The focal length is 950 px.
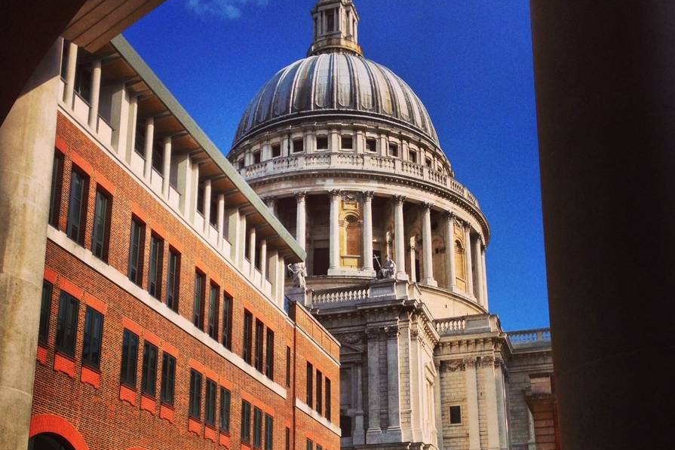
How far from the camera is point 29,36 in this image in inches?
459

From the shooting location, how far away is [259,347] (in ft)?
135

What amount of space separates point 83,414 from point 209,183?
13.7 meters

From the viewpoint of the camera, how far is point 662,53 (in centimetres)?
653

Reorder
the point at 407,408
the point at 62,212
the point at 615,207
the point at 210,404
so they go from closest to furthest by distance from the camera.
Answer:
1. the point at 615,207
2. the point at 62,212
3. the point at 210,404
4. the point at 407,408

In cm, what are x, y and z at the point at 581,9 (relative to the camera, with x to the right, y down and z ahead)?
(179, -158, 693)

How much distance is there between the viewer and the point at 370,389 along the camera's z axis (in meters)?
67.4

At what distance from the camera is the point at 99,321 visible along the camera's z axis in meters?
27.9

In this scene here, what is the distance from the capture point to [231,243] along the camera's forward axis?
131 ft

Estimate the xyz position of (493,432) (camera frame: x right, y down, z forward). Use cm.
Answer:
(1221, 1622, 7394)

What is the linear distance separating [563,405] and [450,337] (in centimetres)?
7160

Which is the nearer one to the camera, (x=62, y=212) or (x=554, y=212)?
(x=554, y=212)

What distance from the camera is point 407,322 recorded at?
68.8 metres

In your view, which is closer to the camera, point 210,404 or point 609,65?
point 609,65

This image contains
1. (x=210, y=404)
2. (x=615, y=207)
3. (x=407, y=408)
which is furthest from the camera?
(x=407, y=408)

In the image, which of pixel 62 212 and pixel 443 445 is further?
pixel 443 445

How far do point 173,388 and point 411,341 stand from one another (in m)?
37.9

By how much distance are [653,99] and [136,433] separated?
25.6 meters

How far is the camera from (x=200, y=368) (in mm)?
34723

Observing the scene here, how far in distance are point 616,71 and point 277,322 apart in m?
37.8

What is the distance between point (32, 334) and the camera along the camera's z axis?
55.9ft

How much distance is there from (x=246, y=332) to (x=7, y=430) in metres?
24.2

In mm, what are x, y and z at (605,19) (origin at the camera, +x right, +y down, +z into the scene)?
(1917, -1469, 6768)
